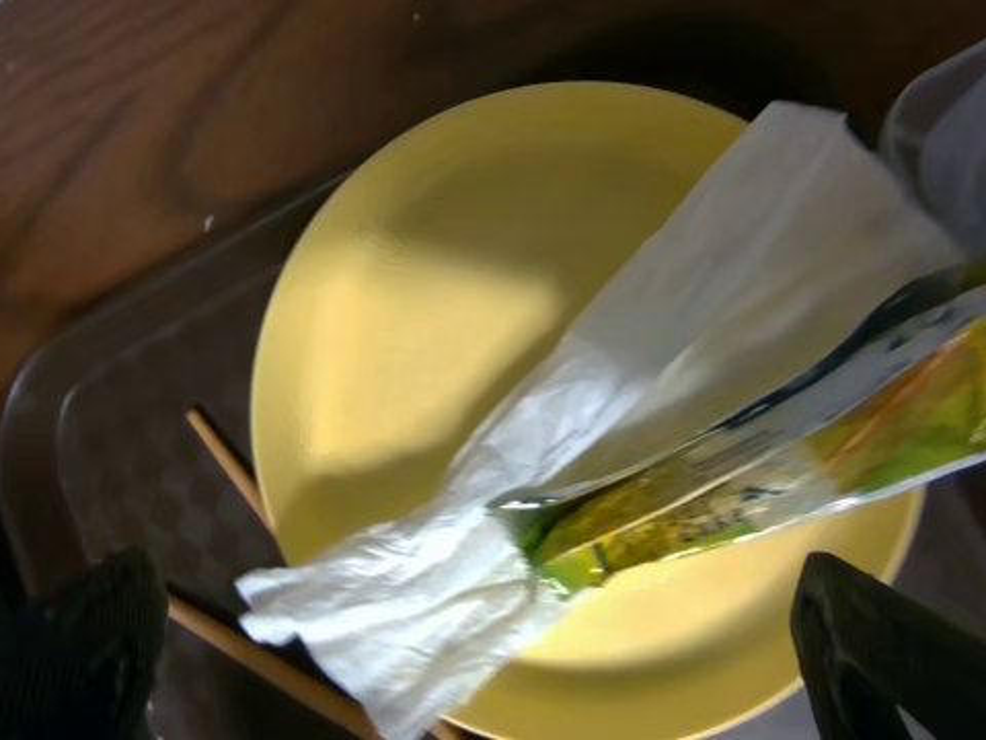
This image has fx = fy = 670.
Tell me how far the end effector's fingertips are from the white napkin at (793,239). Measure in inches. -> ~4.6 in
how far ahead along the gripper direction is the yellow plate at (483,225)
Measure in inches. -> ~5.3 in
The yellow plate relative to the end effector axis, up/down, as seen from the wrist camera, in inches? -> 1.0 in up
